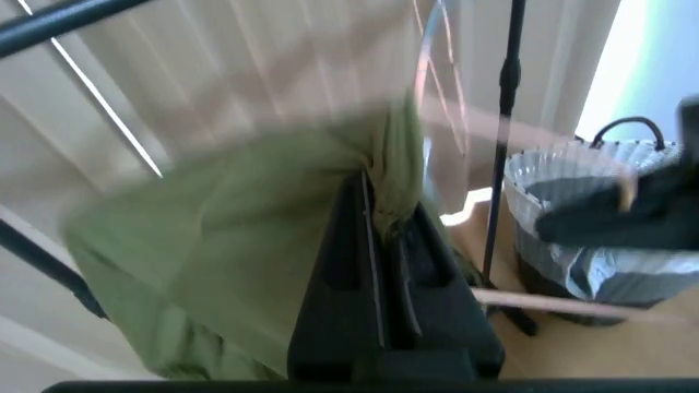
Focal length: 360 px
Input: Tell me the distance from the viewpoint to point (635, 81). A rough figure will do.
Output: About 116 centimeters from the camera.
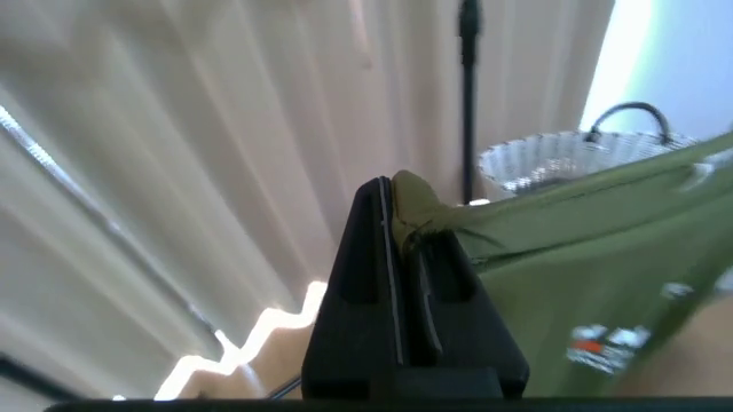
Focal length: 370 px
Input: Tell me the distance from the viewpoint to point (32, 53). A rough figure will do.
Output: About 54 centimeters from the camera.
